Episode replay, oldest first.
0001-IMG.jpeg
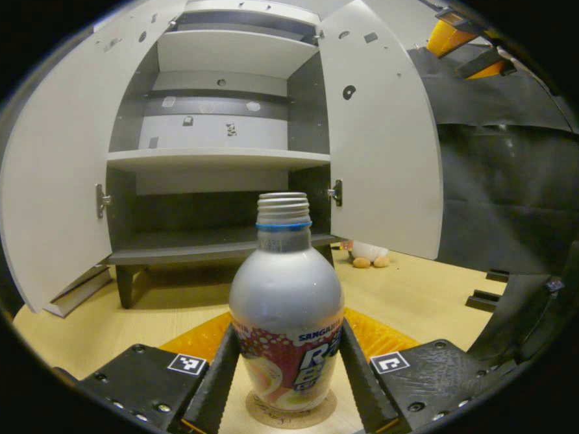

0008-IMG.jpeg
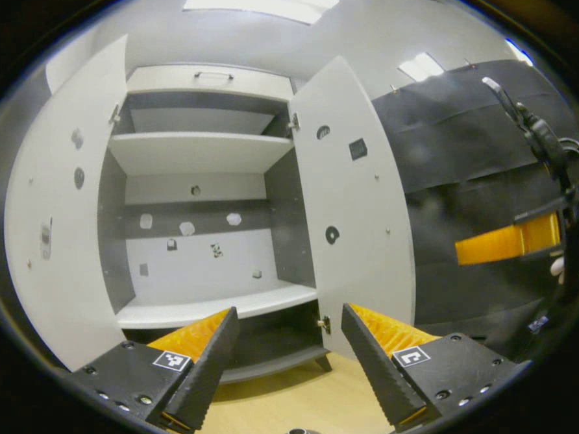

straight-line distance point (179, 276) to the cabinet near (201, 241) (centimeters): 14.4
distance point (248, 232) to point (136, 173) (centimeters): 43.3
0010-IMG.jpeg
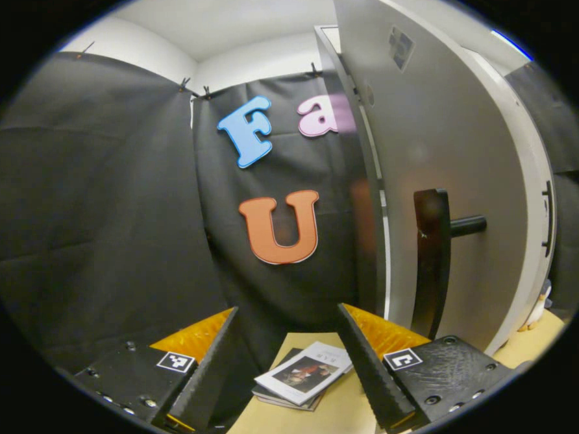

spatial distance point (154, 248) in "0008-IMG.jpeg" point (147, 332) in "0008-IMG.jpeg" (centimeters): 30.2
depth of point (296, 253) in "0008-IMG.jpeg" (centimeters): 54.6
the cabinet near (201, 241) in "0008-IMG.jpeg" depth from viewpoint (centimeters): 59.0
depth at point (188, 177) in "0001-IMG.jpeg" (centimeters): 52.0
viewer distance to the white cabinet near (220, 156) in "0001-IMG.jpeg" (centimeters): 33.1
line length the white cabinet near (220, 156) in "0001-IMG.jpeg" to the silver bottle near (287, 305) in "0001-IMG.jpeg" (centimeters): 32.0
